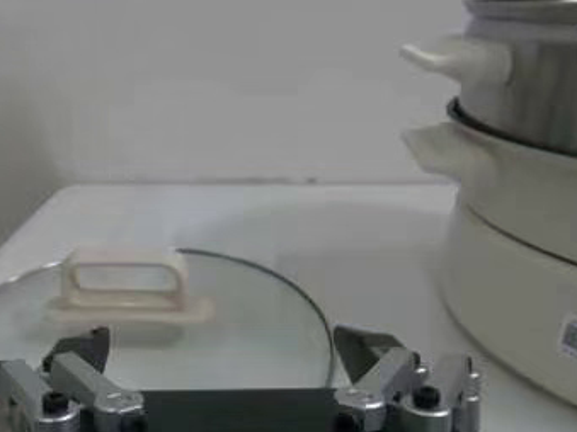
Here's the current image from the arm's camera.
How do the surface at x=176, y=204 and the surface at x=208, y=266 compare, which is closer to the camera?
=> The surface at x=208, y=266.
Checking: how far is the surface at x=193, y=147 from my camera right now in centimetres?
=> 69.0 cm.
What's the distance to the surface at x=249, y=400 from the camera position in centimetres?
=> 16.6 cm.
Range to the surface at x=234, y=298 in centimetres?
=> 43.9 cm.
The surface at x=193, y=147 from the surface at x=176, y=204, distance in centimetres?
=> 9.4 cm.
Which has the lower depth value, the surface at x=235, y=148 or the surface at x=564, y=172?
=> The surface at x=564, y=172.
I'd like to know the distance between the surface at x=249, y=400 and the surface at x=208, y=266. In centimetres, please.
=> 32.4 cm.
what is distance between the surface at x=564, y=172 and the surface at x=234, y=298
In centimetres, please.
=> 23.9 cm.
